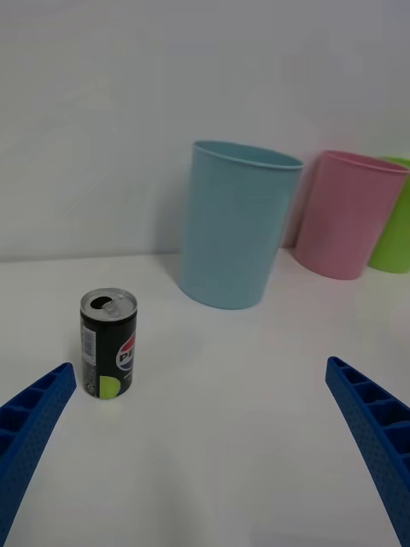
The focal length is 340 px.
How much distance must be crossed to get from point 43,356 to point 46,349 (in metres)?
0.01

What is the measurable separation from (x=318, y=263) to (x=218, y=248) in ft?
0.98

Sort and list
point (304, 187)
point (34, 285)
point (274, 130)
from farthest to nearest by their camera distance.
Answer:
point (304, 187) → point (274, 130) → point (34, 285)

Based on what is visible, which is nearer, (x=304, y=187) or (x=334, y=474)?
(x=334, y=474)

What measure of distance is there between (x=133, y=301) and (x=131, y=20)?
0.40 m

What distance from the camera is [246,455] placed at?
0.998ft

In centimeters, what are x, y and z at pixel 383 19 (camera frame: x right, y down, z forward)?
(32.3, -45.8, 59.6)

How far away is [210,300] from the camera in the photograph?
1.673ft

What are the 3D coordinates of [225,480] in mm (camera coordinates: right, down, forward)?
(18, 173, 281)

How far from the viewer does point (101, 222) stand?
576 millimetres

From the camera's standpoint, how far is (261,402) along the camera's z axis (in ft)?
1.18

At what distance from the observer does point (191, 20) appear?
483 mm

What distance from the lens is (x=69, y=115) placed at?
0.48m

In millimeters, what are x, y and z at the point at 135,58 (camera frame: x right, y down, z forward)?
(-98, -312, 479)

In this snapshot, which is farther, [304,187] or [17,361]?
[304,187]

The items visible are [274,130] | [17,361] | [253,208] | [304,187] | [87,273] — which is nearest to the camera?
[17,361]

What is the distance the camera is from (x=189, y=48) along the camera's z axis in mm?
499

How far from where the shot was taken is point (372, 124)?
698 mm

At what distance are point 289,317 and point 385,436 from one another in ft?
1.42

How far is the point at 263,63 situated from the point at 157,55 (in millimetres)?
181

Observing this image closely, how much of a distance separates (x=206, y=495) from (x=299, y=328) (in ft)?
0.94

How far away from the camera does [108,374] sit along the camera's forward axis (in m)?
0.33

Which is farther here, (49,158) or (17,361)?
(49,158)
